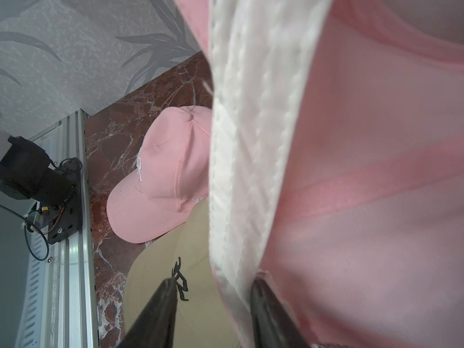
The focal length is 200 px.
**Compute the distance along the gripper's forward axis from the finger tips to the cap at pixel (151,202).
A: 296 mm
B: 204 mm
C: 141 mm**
B

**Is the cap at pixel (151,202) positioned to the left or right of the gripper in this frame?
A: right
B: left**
B

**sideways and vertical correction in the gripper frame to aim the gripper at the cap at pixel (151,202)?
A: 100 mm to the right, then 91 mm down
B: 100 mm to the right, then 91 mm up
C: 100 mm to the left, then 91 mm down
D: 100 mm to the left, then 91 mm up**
C

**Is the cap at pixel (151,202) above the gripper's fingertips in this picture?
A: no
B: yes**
B

